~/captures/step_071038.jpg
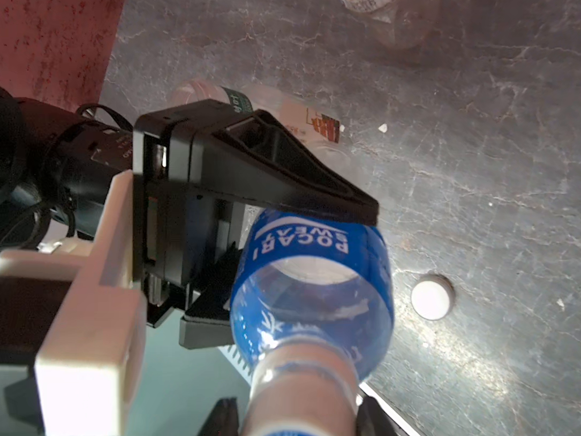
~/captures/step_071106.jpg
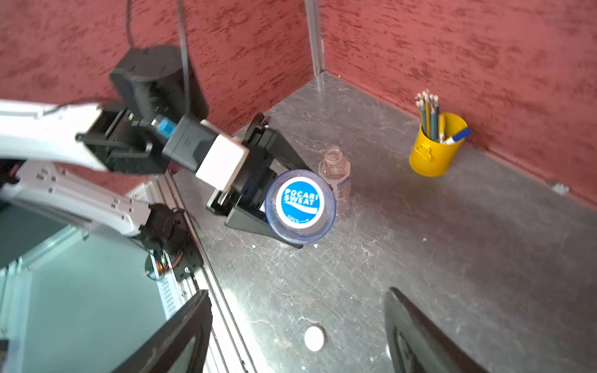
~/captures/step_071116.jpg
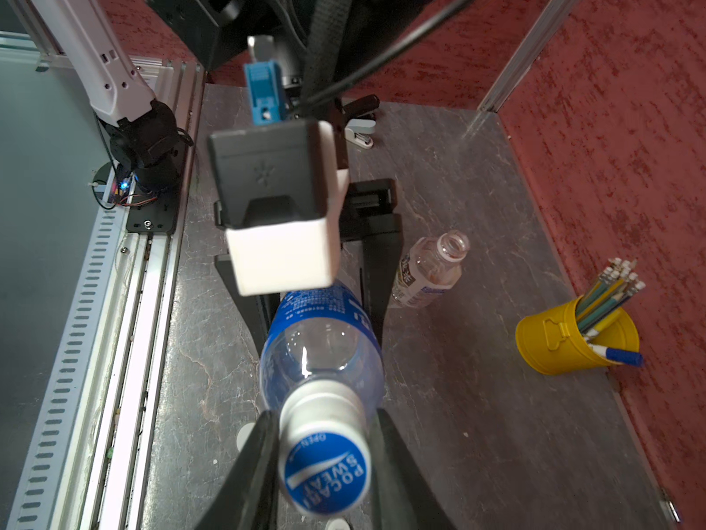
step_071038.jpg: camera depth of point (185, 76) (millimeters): 540
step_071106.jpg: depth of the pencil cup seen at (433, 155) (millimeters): 478
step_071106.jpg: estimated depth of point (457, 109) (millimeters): 561
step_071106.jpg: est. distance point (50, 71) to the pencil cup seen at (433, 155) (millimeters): 889
